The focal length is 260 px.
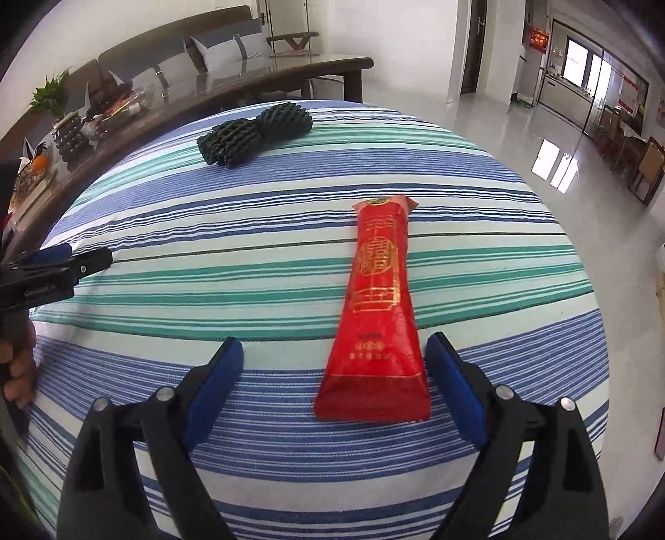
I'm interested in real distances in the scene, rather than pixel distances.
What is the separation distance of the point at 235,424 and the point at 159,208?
0.201 metres

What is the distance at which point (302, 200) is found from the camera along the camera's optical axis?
18.1 cm

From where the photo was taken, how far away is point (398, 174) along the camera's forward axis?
20.1 centimetres

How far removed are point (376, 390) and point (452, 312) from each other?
67mm

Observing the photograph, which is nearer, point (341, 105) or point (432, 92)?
point (341, 105)

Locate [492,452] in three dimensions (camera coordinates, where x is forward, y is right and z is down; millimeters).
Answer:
(44, 41, 46)

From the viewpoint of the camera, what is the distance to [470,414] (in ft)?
0.215

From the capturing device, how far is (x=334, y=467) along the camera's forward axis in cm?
8.4

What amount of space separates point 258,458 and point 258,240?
0.126 m

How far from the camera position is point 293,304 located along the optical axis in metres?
0.132

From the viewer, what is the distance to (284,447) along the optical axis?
0.089 meters

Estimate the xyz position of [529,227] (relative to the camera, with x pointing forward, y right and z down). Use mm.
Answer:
(164, 164, -40)

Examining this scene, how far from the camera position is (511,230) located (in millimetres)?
161

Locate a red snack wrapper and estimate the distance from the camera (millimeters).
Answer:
(376, 316), 99 millimeters

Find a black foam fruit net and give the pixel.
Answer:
(254, 135)

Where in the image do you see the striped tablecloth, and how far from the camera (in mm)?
[249, 233], 164 mm

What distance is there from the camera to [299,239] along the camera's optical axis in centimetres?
15.9

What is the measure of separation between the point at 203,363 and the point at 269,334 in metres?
0.039

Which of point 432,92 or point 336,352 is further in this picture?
point 432,92

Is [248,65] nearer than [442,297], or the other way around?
[442,297]
